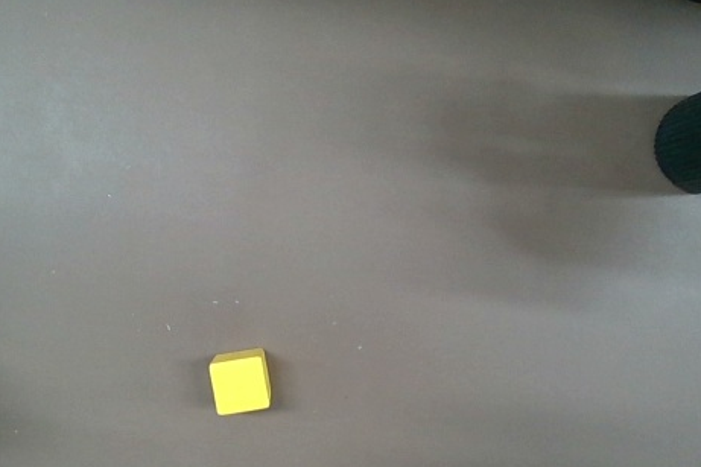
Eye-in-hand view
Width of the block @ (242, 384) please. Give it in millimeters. 54 millimeters
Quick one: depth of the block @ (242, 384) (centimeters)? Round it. 55 centimeters
